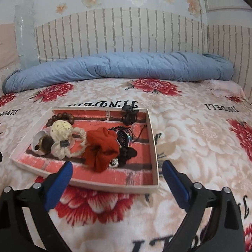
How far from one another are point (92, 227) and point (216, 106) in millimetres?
645

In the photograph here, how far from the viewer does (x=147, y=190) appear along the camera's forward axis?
0.171 metres

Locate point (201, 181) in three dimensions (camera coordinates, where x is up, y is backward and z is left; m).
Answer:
(-0.112, -0.191, -0.158)

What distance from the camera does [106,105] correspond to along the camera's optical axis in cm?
42.4

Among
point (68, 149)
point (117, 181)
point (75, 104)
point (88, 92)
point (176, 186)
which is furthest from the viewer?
point (88, 92)

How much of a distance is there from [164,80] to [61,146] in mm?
699

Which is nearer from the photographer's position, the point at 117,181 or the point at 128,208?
the point at 128,208

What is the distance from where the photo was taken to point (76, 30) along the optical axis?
2.554ft

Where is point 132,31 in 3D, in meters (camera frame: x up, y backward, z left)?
(0.865, -0.842, -0.077)

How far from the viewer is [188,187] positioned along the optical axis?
0.069 meters

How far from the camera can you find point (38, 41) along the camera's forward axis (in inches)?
29.76

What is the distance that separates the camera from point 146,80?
68.7cm

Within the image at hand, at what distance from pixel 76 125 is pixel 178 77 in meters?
0.682

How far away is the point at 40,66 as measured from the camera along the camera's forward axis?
690 mm

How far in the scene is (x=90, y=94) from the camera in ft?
1.686

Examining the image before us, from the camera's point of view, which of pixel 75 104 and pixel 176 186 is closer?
pixel 176 186

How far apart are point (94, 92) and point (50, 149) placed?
357 millimetres

